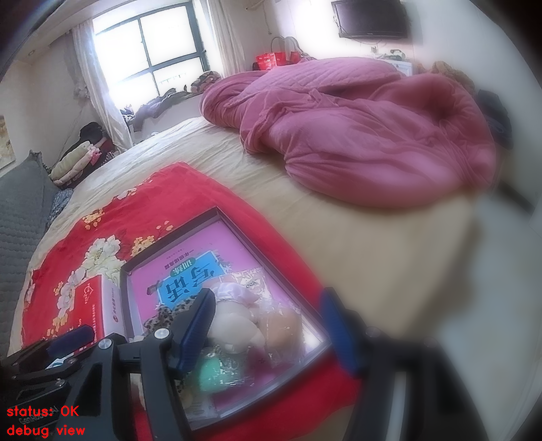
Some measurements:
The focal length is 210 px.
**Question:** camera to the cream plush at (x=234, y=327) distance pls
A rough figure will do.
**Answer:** 17 cm

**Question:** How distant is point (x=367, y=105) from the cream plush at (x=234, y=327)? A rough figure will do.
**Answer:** 48 cm

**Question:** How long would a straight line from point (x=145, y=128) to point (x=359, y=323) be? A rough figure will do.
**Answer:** 305 cm

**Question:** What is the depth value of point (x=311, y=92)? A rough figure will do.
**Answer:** 40 cm

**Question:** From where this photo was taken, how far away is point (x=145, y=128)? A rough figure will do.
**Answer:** 214 cm

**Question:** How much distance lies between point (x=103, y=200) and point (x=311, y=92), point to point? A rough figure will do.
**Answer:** 89 cm

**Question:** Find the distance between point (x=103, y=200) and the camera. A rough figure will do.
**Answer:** 68 cm

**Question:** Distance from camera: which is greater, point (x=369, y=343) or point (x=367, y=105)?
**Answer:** point (x=367, y=105)

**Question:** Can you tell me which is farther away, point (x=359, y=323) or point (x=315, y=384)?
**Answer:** point (x=315, y=384)

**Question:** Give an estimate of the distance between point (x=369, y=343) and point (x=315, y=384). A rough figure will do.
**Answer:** 16 cm

